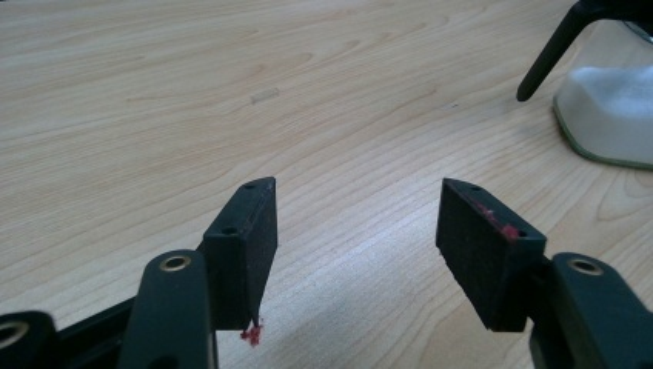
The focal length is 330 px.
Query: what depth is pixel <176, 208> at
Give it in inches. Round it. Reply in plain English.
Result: The distance between the lens and pixel <176, 208> is 6 inches.
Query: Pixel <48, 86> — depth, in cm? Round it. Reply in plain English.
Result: The range from the camera to pixel <48, 86> is 22 centimetres.
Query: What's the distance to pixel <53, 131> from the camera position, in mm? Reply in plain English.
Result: The z-distance from the camera to pixel <53, 131> is 192 millimetres.
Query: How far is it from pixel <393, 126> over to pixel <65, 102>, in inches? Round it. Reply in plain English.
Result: The distance from pixel <393, 126> to pixel <65, 102> is 8 inches.
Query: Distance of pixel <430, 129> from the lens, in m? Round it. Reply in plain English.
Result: The z-distance from the camera to pixel <430, 129> is 0.21 metres.
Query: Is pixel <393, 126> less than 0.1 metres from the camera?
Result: no
